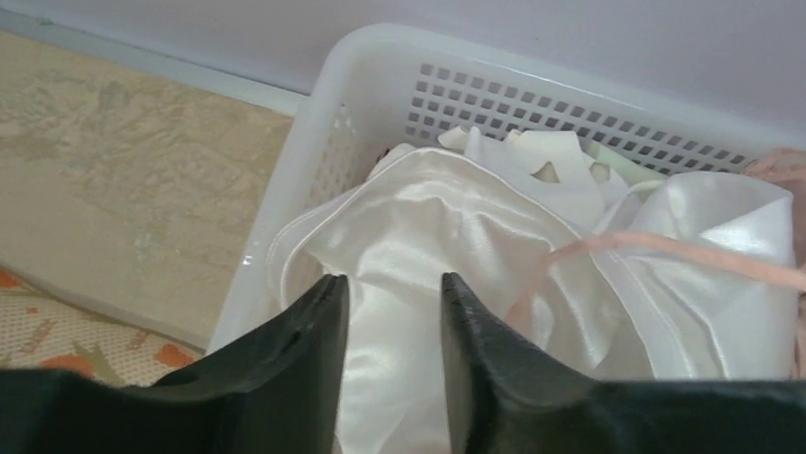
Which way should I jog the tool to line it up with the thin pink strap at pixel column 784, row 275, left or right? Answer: right
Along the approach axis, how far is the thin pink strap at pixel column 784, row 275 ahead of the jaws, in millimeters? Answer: 7 mm
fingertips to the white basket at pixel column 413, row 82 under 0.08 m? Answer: no
